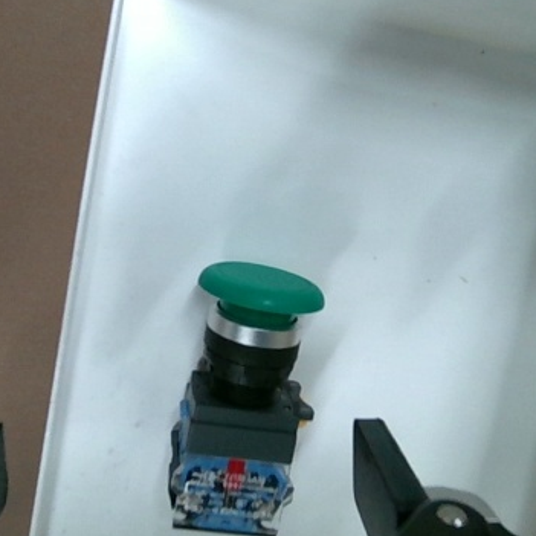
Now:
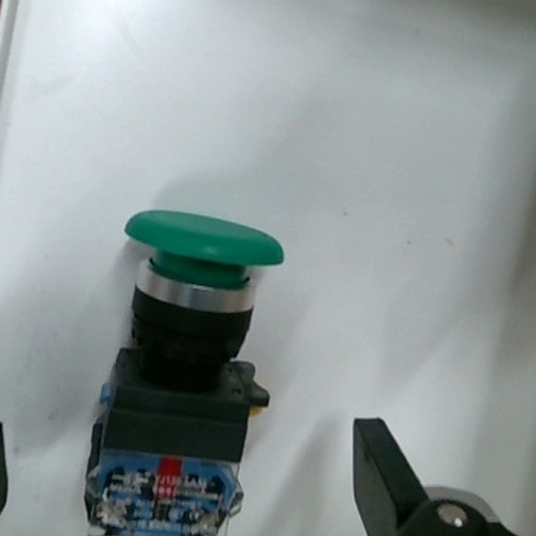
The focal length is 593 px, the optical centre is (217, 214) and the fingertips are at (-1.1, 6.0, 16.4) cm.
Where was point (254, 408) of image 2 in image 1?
[301, 422]
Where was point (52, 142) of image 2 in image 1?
[139, 209]
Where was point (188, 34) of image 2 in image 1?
[247, 116]
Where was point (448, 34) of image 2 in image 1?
[463, 104]
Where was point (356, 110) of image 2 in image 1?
[384, 171]
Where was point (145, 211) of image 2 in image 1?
[213, 264]
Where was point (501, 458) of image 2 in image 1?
[507, 462]
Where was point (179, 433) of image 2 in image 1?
[242, 441]
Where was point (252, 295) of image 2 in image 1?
[299, 332]
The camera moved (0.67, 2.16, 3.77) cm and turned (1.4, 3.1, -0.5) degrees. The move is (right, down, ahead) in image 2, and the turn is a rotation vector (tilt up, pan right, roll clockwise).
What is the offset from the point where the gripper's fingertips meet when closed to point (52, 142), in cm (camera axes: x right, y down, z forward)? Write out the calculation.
Match in image 1: (139, 209)
Lens distortion: small
Corrected for the turn = (139, 209) rotated by (-1.4, -3.1, 0.5) degrees = (106, 223)
Disparity in y = 223 - 142 = 81 px
Pixels from centre = 223 - 214 = 9 px
Depth = (focal length · move down - pixels from centre · move ahead) / disparity = (593 · 2.16 - 9 · 3.77) / 81 = (1280.88 - 33.93) / 81 = 1246.95 / 81 = 15.4 cm
Right of the camera = (x - centre x) · depth / focal length = (52 - 217) · 15.4 / 593 = -4.3 cm
Down from the camera = (y - centre y) · depth / focal length = (142 - 214) · 15.4 / 593 = -1.9 cm
From the fingertips = (right, down, depth) - fingertips = (-4.3, -1.9, 15.4) - (-1.1, 6.0, 16.4) = (-3.2, -7.9, -1.0) cm
Between the fingers? no
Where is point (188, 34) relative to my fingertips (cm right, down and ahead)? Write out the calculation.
Match in image 1: (247, 116)
Lens distortion: small
Corrected for the turn = (247, 116) rotated by (-1.4, -3.1, 0.5) degrees = (216, 131)
Disparity in y = 131 - 34 = 97 px
Pixels from centre = 131 - 214 = -83 px
Depth = (focal length · move down - pixels from centre · move ahead) / disparity = (593 · 2.16 - (-83) · 3.77) / 97 = (1280.88 - (-312.91)) / 97 = 1593.79 / 97 = 16.4 cm
Right of the camera = (x - centre x) · depth / focal length = (188 - 217) · 16.4 / 593 = -0.8 cm
Down from the camera = (y - centre y) · depth / focal length = (34 - 214) · 16.4 / 593 = -5.0 cm
From the fingertips = (right, down, depth) - fingertips = (-0.8, -5.0, 16.4) - (-1.1, 6.0, 16.4) = (0.3, -11.0, 0.0) cm
Between the fingers? no
